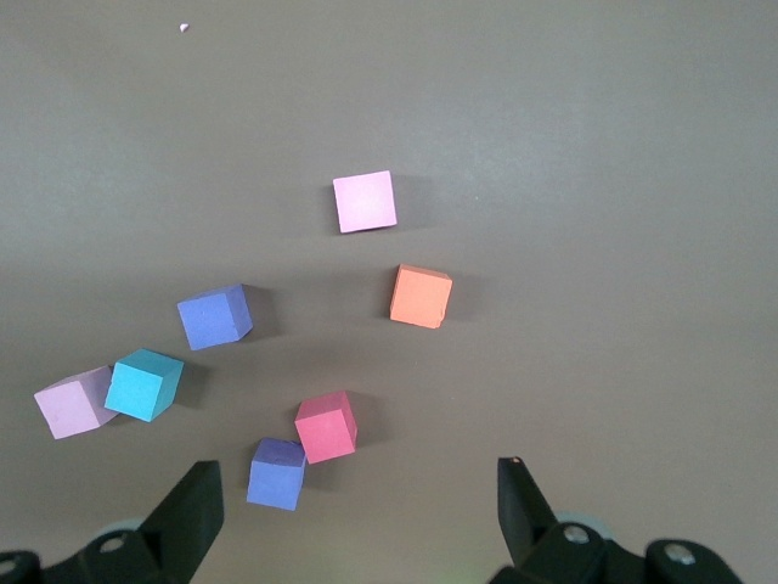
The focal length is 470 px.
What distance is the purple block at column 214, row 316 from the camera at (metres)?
0.541 m
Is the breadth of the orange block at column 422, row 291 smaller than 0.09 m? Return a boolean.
true
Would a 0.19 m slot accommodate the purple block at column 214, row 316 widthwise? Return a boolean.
true
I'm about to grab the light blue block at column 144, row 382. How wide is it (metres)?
0.077 m
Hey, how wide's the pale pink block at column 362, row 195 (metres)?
0.063 m
